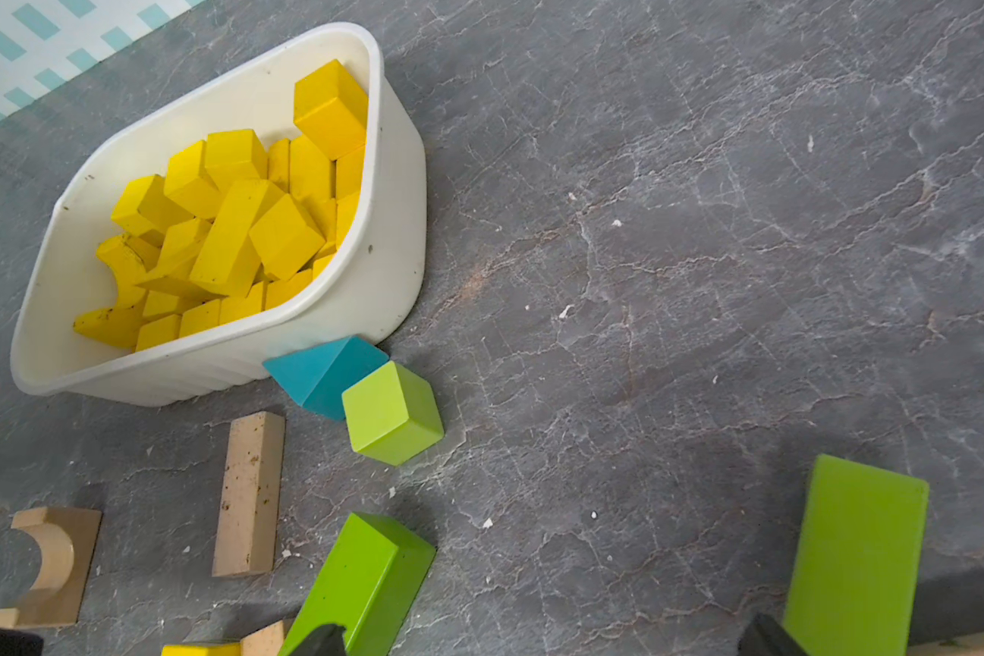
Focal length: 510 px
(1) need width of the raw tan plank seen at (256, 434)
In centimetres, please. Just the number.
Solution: 2.9
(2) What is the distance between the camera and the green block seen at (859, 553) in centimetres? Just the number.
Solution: 14.6
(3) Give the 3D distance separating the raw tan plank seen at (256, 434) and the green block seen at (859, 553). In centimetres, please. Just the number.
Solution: 26.8
